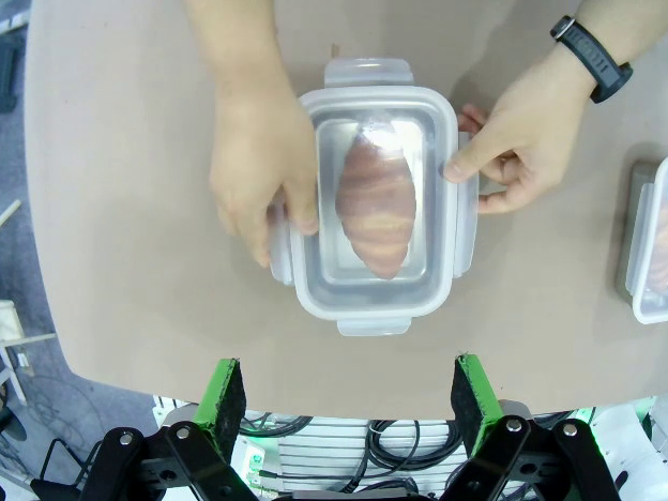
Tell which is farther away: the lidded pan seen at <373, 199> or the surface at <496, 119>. the lidded pan seen at <373, 199>
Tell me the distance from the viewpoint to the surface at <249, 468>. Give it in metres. 0.613 metres
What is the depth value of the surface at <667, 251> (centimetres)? 31.5 centimetres
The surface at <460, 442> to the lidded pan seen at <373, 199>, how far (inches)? 21.2 inches
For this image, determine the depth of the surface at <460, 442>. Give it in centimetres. 62.3 centimetres
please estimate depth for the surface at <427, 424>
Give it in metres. 0.615 metres
